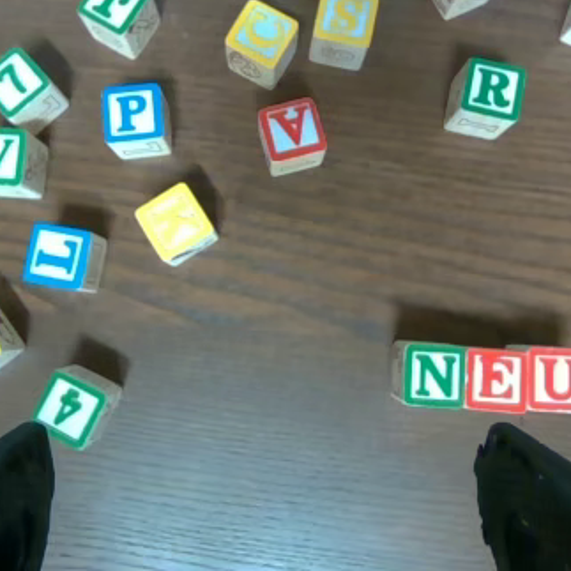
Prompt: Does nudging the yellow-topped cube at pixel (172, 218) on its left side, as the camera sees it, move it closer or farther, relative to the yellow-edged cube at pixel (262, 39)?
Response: closer

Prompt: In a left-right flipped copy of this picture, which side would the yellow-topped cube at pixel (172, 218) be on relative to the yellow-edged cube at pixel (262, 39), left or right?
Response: right

